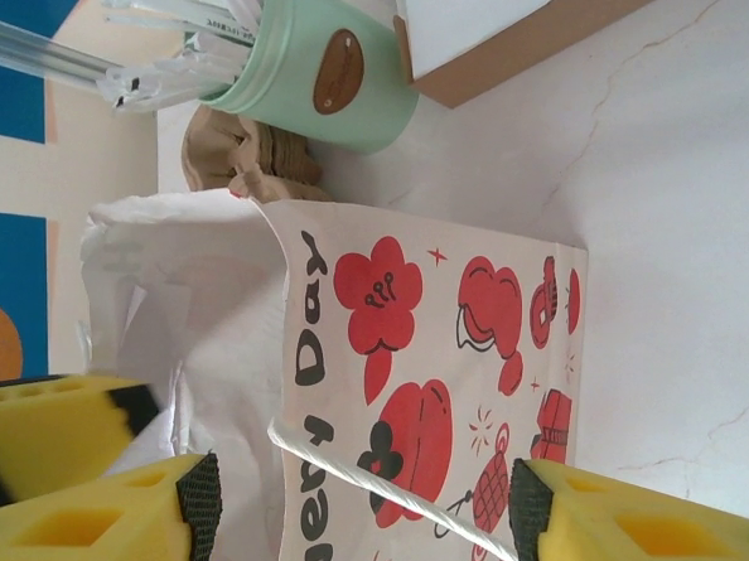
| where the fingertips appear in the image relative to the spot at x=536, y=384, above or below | Below. |
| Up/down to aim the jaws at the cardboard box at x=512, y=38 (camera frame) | Up. |
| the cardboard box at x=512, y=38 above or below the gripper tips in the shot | Above. |
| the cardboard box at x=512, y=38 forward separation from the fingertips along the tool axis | 28.3 centimeters. |
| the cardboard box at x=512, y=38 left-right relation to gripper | Right. |
